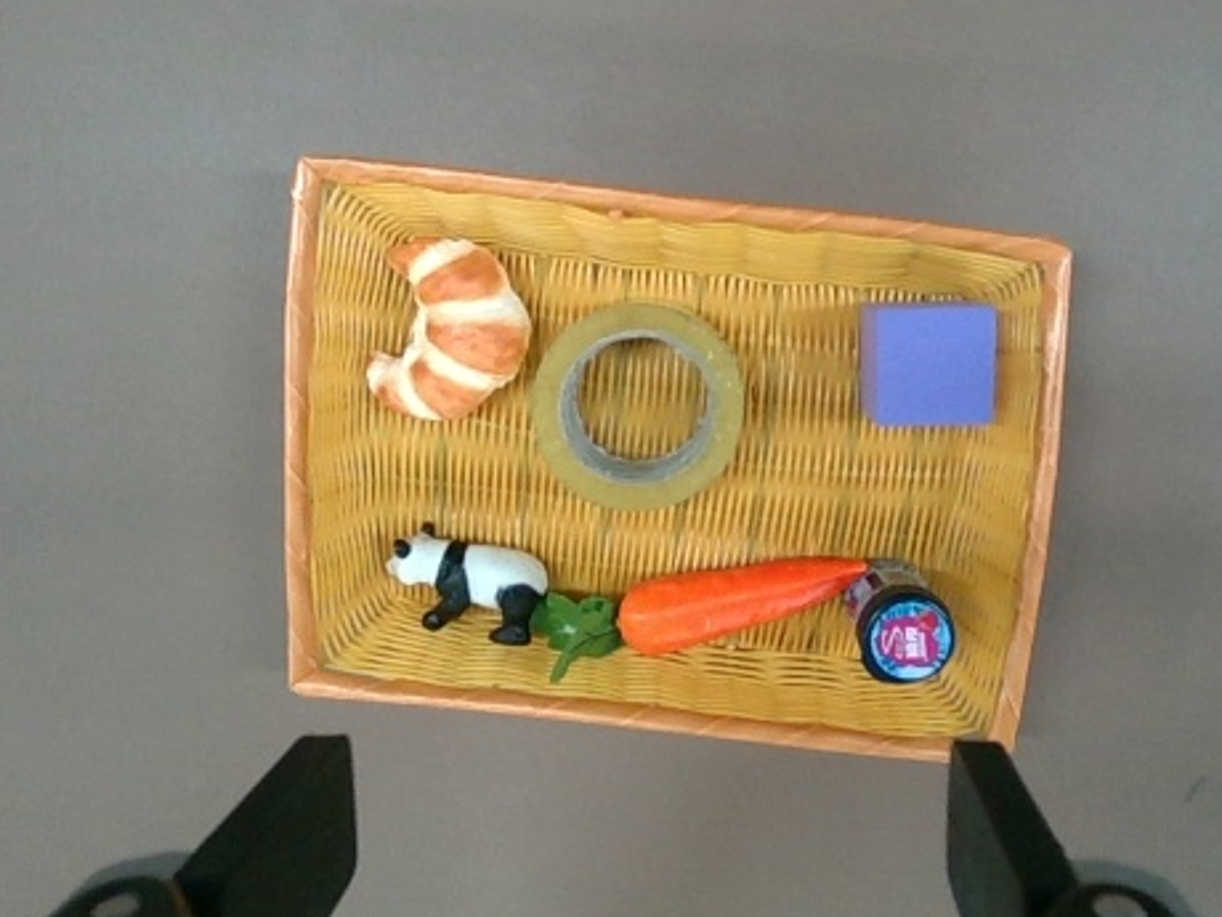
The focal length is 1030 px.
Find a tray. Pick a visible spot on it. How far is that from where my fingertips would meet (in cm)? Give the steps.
Where the fingertips would meet: pixel (650, 802), depth ≈ 16.4 cm
Tray: pixel (787, 498), depth ≈ 59.6 cm
Forward = object depth - fingertip depth = 59.6 - 16.4 = 43.2 cm
Right of the fingertips ≈ 5.2 cm
Down from the fingertips ≈ -1.3 cm
Straight-line distance = sqrt(forward^2 + right^2 + down^2) = sqrt(43.2^2 + 5.2^2 + (-1.3)^2) = 43.5 cm
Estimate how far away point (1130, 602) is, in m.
0.612
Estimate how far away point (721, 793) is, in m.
0.629
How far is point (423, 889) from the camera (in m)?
0.638
